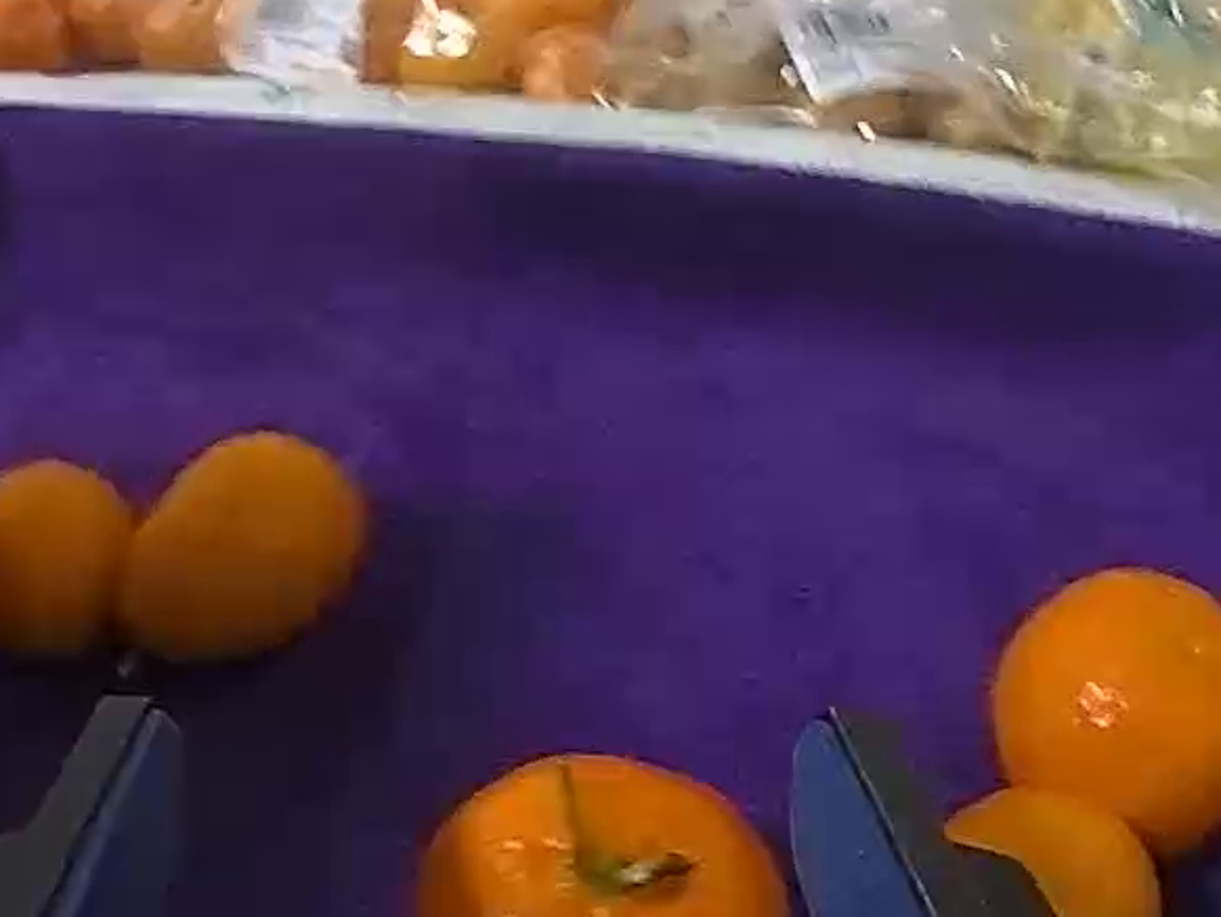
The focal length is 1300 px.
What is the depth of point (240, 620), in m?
0.194
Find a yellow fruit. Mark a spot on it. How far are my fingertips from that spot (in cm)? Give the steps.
Where the fingertips would meet: at (495, 754), depth ~ 12.9 cm
Yellow fruit: at (43, 538), depth ~ 19.7 cm
Forward = object depth - fingertip depth = 19.7 - 12.9 = 6.8 cm
Right of the fingertips ~ -7.1 cm
Down from the fingertips ~ -1.4 cm
Total distance = sqrt(forward**2 + right**2 + down**2) = sqrt(6.8**2 + (-7.1)**2 + (-1.4)**2) = 9.9 cm
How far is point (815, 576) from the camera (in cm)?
20.9
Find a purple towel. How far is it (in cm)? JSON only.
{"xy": [708, 452], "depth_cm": 23.7}
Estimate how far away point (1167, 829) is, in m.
0.143
